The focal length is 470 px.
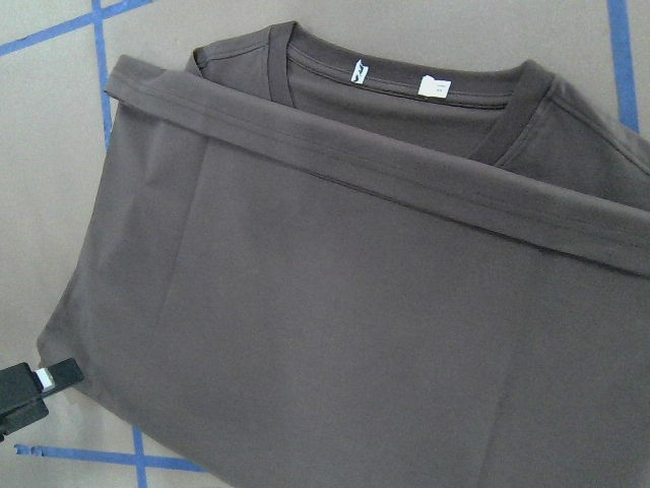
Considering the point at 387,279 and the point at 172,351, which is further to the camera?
the point at 172,351

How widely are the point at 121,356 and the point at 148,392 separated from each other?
0.043m

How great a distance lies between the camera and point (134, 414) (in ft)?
1.445

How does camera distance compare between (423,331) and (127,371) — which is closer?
(423,331)

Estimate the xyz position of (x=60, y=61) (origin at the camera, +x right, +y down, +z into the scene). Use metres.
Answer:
(-0.251, -0.171, 0.442)

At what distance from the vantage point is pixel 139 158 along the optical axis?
15.74 inches

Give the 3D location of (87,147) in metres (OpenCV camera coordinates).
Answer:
(-0.222, -0.088, 0.437)

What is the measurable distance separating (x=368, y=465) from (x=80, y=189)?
35.3cm

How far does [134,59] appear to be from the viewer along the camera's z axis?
0.404 metres

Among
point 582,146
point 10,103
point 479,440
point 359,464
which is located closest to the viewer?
point 582,146

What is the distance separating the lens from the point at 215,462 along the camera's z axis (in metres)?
0.411

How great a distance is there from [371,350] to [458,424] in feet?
0.260

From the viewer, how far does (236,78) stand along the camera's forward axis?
36.5cm

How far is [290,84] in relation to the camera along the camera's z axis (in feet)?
1.155

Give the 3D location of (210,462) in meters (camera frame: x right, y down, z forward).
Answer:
(-0.102, 0.194, 0.415)

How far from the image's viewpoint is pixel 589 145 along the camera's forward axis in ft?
0.961

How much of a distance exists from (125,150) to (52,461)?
347mm

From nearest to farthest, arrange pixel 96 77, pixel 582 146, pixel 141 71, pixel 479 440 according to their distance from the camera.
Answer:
pixel 582 146 → pixel 479 440 → pixel 141 71 → pixel 96 77

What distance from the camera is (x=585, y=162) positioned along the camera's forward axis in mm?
295

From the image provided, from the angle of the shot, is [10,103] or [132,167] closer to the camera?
[132,167]

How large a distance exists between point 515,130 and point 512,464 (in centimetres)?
22.6

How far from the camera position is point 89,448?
0.478 metres

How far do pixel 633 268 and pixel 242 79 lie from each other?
30.0 cm
